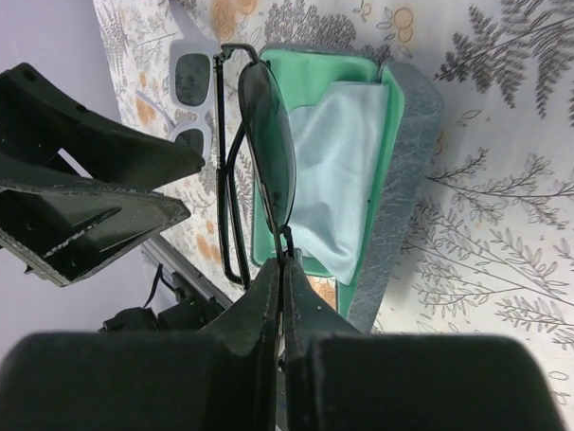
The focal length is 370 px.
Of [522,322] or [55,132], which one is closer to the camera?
[522,322]

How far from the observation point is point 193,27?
0.327m

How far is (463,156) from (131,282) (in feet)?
2.698

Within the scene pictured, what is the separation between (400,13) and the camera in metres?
0.189

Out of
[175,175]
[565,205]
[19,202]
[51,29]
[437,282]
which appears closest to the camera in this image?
[565,205]

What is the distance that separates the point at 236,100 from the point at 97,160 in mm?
141

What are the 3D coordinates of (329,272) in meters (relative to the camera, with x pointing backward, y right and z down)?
(-0.282, 0.032, 0.043)

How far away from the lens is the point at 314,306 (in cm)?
9.2

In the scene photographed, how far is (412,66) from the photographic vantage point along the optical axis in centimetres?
18.9

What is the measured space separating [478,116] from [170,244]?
575mm

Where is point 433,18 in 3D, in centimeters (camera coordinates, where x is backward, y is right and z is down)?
(-17.7, 7.0, -9.4)

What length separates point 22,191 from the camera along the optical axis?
0.604ft

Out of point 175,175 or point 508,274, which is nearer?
point 508,274

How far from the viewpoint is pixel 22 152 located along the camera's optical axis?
211mm

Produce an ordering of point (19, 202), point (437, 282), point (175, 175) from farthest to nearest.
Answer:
point (175, 175)
point (437, 282)
point (19, 202)

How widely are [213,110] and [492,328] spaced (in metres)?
0.301

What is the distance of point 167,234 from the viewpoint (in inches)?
25.02

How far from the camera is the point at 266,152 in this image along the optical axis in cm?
12.4

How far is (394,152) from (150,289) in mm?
846

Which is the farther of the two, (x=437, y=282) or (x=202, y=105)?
(x=202, y=105)

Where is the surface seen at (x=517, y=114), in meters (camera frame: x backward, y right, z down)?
(-0.162, 0.101, -0.044)

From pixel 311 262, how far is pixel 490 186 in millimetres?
142

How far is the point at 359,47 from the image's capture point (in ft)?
0.705
